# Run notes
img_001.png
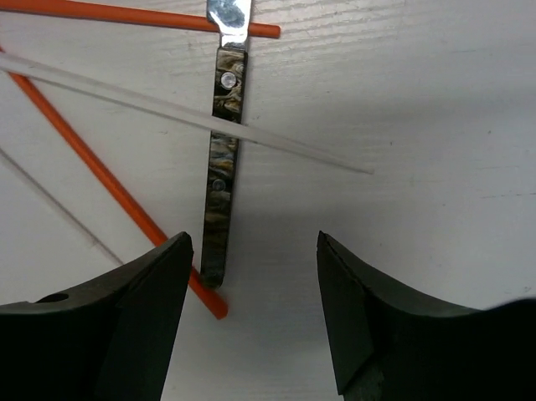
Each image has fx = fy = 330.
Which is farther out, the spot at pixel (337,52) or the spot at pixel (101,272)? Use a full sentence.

Of the spot at pixel (337,52) and the spot at pixel (101,272), the more distant from the viewpoint is the spot at pixel (101,272).

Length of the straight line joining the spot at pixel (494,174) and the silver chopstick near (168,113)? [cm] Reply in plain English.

Straight-line distance, the spot at pixel (494,174) to the silver chopstick near (168,113): 15.0 centimetres.

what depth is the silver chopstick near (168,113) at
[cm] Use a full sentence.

Measured from the camera, the silver chopstick near (168,113) is 14.9 centimetres away.

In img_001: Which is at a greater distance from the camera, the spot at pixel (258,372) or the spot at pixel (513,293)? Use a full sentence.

Between the spot at pixel (513,293) and the spot at pixel (258,372), the one that lies farther from the camera is the spot at pixel (258,372).

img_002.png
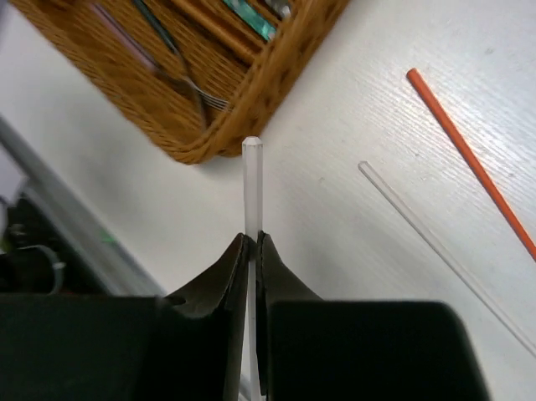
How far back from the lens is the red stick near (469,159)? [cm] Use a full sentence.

The camera's distance to the red stick near (469,159) comes out to 24.0 centimetres.

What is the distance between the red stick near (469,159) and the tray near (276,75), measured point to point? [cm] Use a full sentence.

The distance of the red stick near (469,159) from the tray near (276,75) is about 15.6 centimetres.

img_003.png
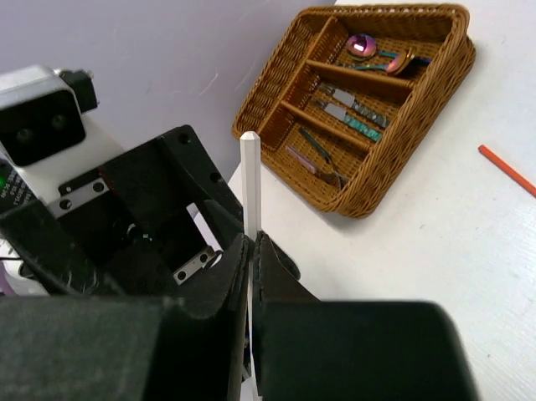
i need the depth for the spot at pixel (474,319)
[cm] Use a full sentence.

The camera is separated from the spot at pixel (474,319) by 31.4 centimetres.

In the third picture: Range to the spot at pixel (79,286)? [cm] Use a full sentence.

The camera is separated from the spot at pixel (79,286) by 15.6 centimetres.

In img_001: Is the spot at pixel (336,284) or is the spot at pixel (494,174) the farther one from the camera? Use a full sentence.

Depth comparison of the spot at pixel (336,284) and the spot at pixel (494,174): the farther is the spot at pixel (494,174).

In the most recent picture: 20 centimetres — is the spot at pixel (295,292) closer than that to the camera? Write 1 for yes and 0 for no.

1

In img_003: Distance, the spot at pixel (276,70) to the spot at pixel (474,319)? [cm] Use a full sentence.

The spot at pixel (276,70) and the spot at pixel (474,319) are 57.3 centimetres apart.

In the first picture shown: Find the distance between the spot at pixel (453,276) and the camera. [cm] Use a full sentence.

The z-distance from the camera to the spot at pixel (453,276) is 16.4 centimetres.

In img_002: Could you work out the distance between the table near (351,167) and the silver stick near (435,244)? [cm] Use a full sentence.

The silver stick near (435,244) lies at a distance from the table near (351,167) of about 8.9 centimetres.

